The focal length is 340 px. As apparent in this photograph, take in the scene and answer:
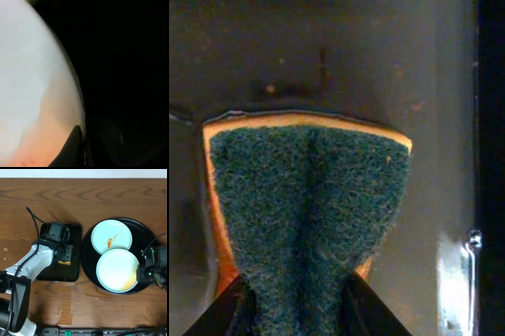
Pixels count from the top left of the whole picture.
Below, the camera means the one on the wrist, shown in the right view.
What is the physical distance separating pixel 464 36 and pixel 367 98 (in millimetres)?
36

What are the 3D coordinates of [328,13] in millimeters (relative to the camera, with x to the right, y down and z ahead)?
(-3, -46, 99)

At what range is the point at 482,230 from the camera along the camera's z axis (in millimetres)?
117

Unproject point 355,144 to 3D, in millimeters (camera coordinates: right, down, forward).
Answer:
(4, -6, 90)

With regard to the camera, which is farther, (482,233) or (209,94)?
(482,233)

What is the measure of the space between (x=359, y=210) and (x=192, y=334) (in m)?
0.050

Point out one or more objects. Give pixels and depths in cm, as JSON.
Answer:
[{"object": "sponge", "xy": [311, 199], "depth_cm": 9.0}]

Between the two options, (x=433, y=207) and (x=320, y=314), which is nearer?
(x=320, y=314)

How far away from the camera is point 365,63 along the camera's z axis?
104 millimetres

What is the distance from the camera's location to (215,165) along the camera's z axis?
8.5 cm

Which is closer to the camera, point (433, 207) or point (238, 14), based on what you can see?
point (238, 14)

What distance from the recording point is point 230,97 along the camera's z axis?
3.80 inches

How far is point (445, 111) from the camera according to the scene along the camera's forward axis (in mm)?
112

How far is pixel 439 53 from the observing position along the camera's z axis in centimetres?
10.8

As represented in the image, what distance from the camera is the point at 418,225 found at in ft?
0.378

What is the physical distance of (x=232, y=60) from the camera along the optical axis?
0.095 meters

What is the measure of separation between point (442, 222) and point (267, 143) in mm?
66
